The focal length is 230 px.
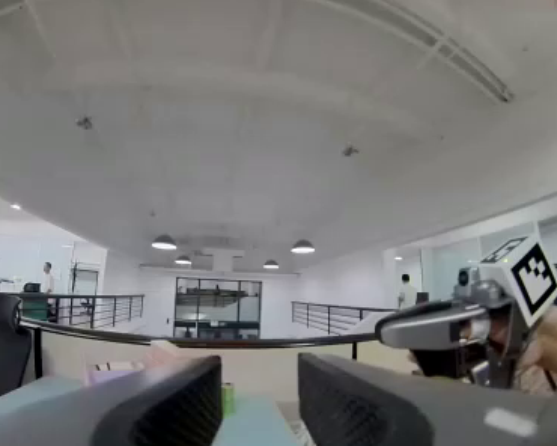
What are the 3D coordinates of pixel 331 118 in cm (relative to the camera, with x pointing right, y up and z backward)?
(75.7, 146.4, -304.8)

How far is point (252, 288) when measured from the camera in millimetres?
7289

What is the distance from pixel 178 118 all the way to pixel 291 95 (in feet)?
5.052

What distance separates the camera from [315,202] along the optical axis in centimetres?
505.6

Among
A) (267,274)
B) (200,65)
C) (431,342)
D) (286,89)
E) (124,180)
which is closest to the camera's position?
(431,342)

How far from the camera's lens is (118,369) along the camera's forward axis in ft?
1.776

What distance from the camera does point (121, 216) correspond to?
445.2cm

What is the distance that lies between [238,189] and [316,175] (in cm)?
154.9

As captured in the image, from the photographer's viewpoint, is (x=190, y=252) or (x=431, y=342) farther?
(x=190, y=252)

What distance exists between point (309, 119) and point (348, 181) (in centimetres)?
175.3

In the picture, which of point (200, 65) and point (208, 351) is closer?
point (208, 351)

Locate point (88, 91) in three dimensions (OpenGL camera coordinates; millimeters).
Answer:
(-2333, 1758, -2097)

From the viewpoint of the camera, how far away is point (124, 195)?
4219mm

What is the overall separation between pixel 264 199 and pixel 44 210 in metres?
3.988

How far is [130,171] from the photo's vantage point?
3618 mm

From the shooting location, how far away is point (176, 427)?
60 millimetres

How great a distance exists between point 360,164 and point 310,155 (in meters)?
0.952

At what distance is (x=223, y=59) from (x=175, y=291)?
6.703 metres

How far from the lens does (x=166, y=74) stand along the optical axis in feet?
7.264

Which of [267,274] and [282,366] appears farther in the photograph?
[267,274]

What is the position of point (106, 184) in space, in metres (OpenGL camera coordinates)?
(-3.277, 0.818, -3.622)

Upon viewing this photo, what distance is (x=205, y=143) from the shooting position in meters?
3.338

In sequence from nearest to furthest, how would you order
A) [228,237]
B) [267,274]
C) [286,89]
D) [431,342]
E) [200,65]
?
[431,342] → [200,65] → [286,89] → [228,237] → [267,274]
